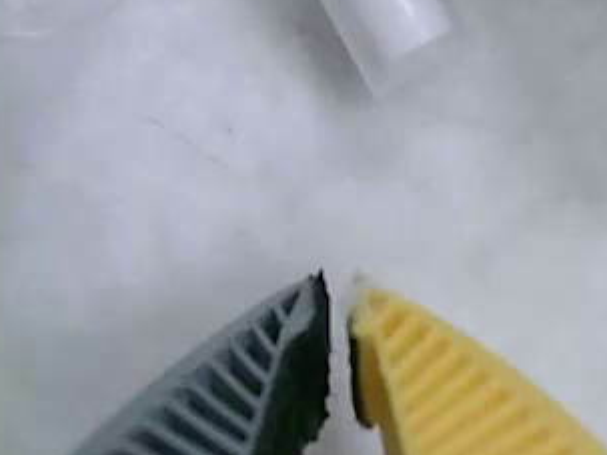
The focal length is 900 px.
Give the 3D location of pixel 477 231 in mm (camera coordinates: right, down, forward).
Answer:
(30, 1, 156)

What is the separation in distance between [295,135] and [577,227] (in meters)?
0.05

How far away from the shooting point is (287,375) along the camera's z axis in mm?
115

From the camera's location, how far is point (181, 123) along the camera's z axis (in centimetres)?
16.8

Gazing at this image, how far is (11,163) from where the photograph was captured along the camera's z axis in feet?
0.57

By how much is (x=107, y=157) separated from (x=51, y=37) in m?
0.03

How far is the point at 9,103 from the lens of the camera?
0.18 metres

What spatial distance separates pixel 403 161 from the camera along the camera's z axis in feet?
0.52

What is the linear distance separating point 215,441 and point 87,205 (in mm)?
80

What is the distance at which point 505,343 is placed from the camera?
0.15 m

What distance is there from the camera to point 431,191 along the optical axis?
0.518 feet

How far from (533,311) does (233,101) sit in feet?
0.22

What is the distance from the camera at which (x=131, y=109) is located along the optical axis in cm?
17.1

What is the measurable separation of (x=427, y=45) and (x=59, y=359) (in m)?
0.09

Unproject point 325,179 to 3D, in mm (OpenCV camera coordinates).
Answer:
(4, -9, 162)

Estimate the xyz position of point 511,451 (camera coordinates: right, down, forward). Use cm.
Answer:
(2.2, 2.4, 9.8)

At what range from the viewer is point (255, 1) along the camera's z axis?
167 mm

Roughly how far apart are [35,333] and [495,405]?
0.10 metres
